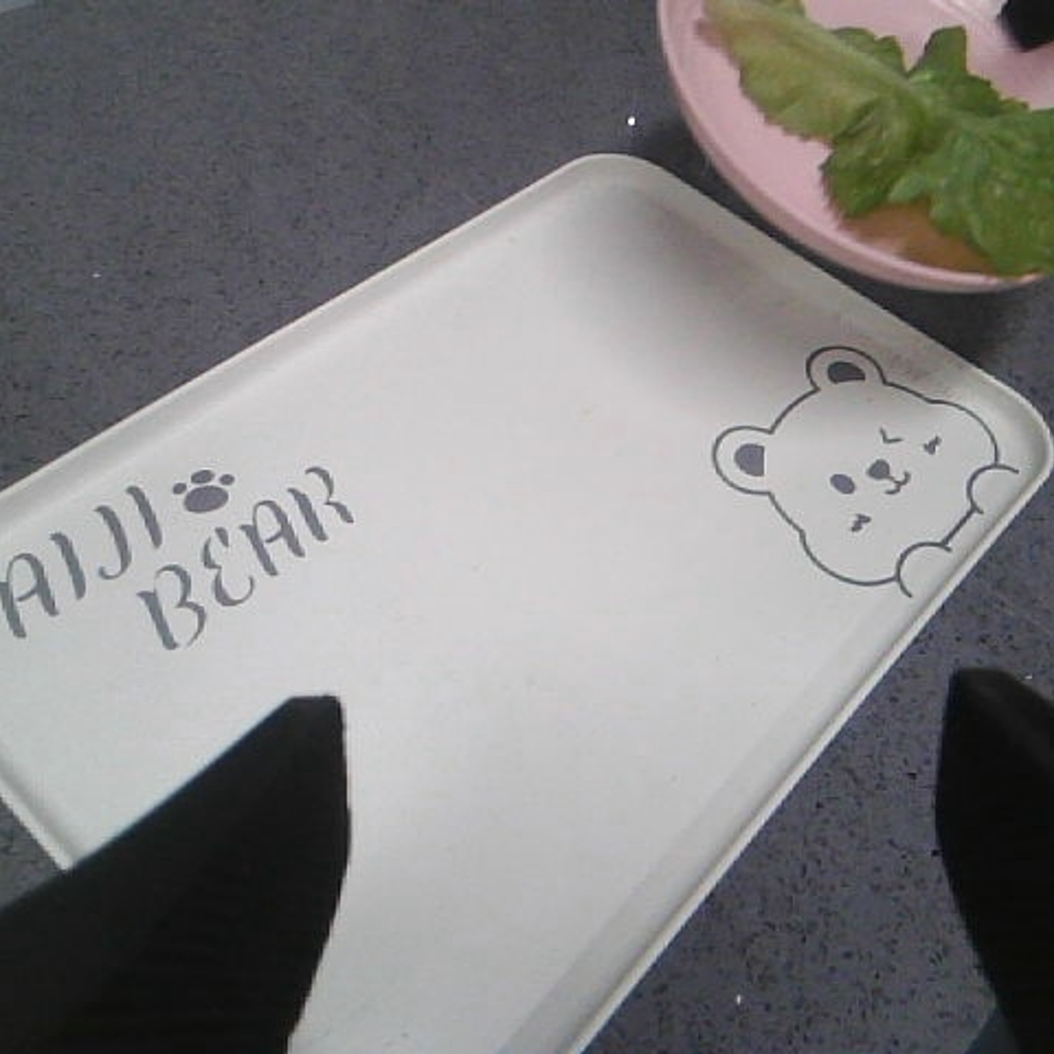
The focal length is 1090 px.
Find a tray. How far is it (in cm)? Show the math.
Location: (534, 499)
Edges: (218, 369), (766, 813)
Apparent size = sqrt((766 - 218)^2 + (813 - 369)^2) = 705 px
Real size ≈ 26.4 cm
Depth = focal length * real size / apparent size = 1090 * 26.4 / 705 = 40.8 cm
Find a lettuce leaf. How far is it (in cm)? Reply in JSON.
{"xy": [1037, 187], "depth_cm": 43.7}
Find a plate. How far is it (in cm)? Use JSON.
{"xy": [767, 163], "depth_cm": 44.5}
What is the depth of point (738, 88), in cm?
46.0
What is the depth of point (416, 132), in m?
0.552
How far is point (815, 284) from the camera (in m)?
0.501
